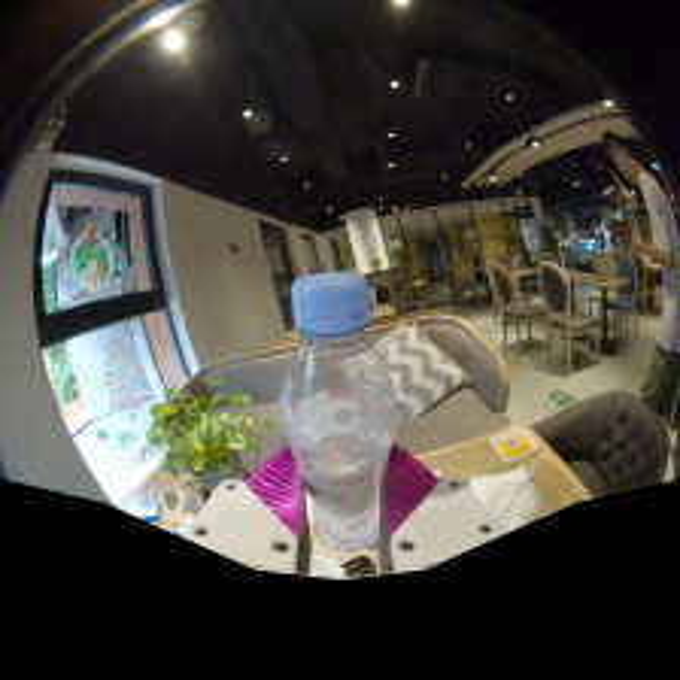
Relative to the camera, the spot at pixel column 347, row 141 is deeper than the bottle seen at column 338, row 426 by 8.9 feet.
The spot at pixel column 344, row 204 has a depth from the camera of 16.1 feet.
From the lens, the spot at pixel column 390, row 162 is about 11.3 feet away.
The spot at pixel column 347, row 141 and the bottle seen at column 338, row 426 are 12.5 feet apart.
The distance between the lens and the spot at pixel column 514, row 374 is 6.9 feet.
